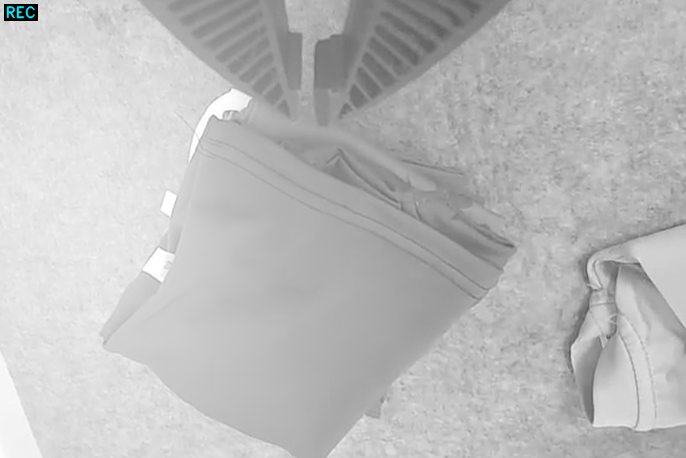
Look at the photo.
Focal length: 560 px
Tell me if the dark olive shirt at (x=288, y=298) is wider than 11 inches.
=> Nope
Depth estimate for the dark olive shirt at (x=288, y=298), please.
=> 11.0 inches
